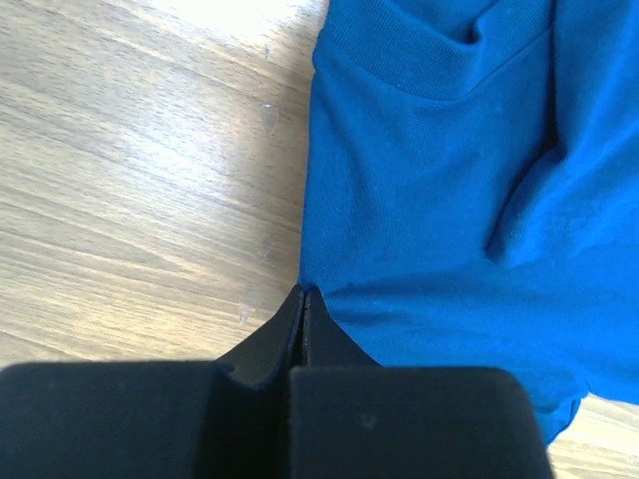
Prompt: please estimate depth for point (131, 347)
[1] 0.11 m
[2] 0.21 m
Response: [2] 0.21 m

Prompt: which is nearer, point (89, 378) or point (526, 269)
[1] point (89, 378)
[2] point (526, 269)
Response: [1] point (89, 378)

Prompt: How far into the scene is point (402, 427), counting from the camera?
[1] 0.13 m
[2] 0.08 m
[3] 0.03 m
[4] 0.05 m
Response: [3] 0.03 m

